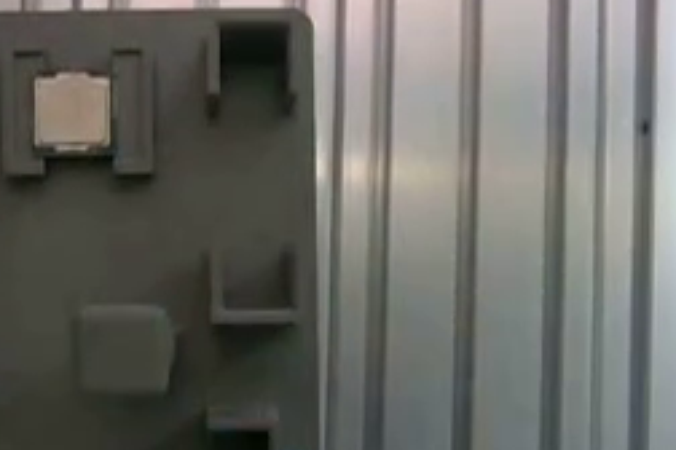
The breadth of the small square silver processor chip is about 3 cm.
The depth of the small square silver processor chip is 46 cm.
